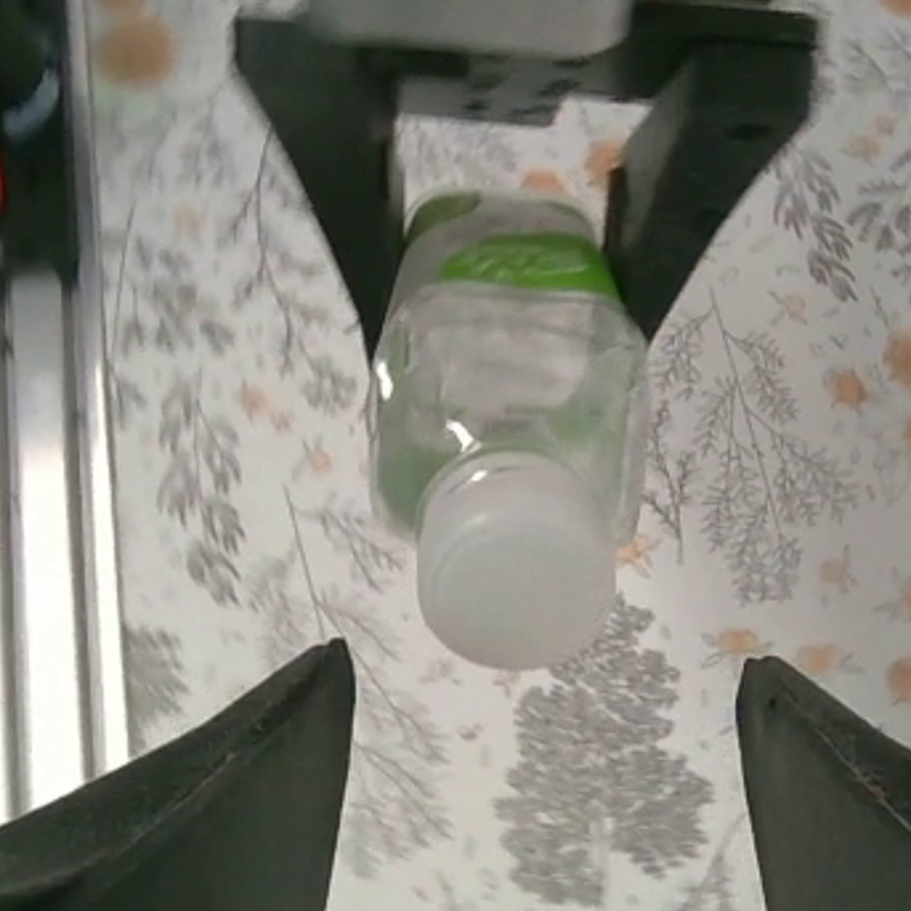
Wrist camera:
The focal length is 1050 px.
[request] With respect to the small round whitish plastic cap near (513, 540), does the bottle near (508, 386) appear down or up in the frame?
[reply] Up.
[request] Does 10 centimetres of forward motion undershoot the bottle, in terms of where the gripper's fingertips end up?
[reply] No.
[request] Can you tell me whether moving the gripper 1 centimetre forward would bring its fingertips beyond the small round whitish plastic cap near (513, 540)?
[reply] No.
